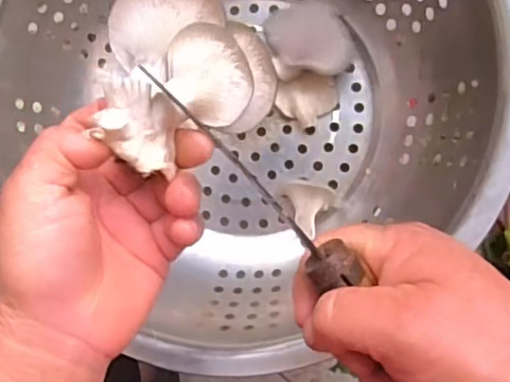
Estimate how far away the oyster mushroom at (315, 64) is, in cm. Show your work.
Edge pixels: (307, 0), (307, 128)
Real size ≈ 10.0 cm
Size in pixels = 128 − 0 = 128 px
Focal length ≈ 610 px
Distance = focal length × real size / size in pixels = 610 × 10.0 / 128 = 47.7 cm
